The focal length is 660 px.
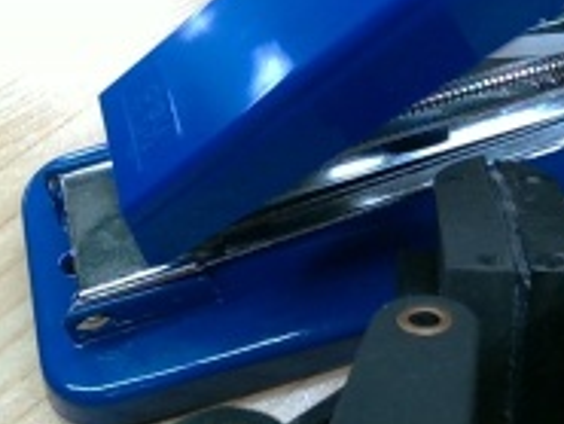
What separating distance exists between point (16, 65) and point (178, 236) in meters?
0.081

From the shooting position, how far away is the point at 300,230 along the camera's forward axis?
4.21 inches

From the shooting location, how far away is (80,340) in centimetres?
10.7

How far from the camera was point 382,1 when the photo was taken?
2.99 inches

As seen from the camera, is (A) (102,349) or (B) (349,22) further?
(A) (102,349)

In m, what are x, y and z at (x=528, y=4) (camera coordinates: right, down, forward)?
(0.030, -0.025, 0.075)

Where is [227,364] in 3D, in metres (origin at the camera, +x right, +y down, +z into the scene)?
(-0.008, 0.023, 0.105)

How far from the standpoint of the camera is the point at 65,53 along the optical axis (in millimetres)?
160

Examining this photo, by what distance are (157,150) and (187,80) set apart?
0.034ft

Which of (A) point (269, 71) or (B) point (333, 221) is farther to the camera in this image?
(B) point (333, 221)

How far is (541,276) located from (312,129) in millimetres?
36

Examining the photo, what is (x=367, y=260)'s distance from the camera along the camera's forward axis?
105 mm

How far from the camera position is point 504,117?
106 millimetres

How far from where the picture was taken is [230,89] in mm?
88

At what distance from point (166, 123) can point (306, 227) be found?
0.089ft

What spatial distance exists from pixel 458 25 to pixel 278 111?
0.96 inches

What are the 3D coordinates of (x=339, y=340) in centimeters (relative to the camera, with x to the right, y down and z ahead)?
(0.9, 2.0, 10.5)

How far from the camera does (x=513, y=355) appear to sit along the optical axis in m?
0.068

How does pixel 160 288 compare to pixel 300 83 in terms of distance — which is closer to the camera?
pixel 300 83

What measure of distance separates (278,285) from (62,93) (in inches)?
2.84

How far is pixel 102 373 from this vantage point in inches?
4.14
